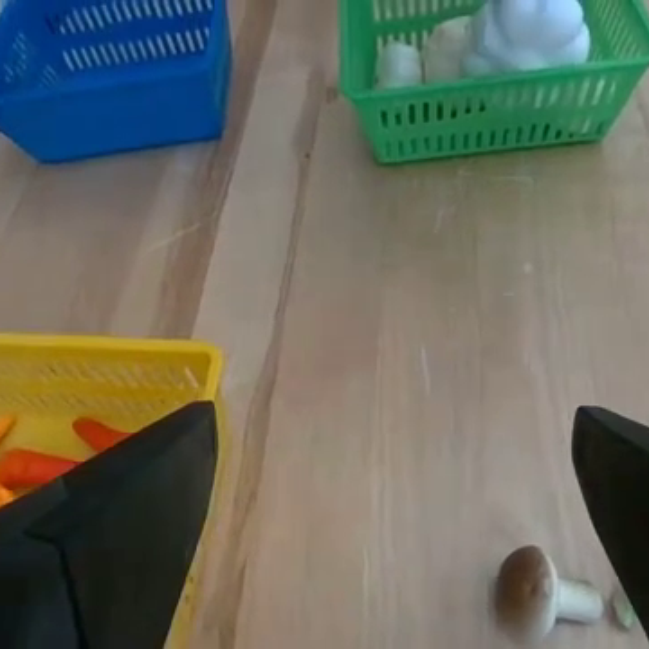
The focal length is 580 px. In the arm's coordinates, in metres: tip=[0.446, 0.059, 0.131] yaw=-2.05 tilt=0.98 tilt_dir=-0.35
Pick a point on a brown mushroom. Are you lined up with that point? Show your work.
Brown mushroom: pixel (534, 586)
Going straight down, the gripper lands at: (440, 576)
Offset right in the picture: about 0.031 m
Offset up in the picture: about -0.008 m
Picture right, in the arm's axes = (cos(yaw), sin(yaw)) = (cos(-2.05), sin(-2.05)) = (-0.461, -0.887)
Picture up, in the arm's axes = (-sin(yaw), cos(yaw)) = (0.887, -0.461)
Move = offset right * picture right + offset up * picture up = 0.031 * (-0.461, -0.887) + (-0.008) * (0.887, -0.461) = (-0.021, -0.024) m
Target = tip + move = (0.446, 0.059) + (-0.021, -0.024) = (0.425, 0.035) m
Distance to move = sqrt((-0.021)^2 + (-0.024)^2) = 0.032 m
Lined up (within 0.02 m)? 0.032 >= 0.02, so no
